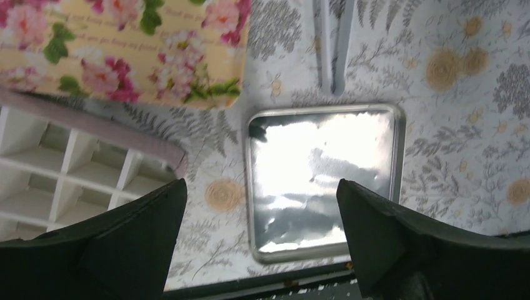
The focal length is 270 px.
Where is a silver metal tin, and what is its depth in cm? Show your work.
Pixel: (315, 146)
Edge pixels: (247, 187), (400, 179)
Size in the image = sqrt((400 - 247)^2 + (187 - 179)^2) = 153 px
Physical size: about 18.9 cm
Distance = focal length * physical size / size in the image = 270 * 18.9 / 153 = 33.4 cm
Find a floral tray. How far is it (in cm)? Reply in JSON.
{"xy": [146, 51], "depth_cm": 25.2}
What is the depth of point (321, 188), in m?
0.320
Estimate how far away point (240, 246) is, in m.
0.324
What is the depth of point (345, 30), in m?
0.281
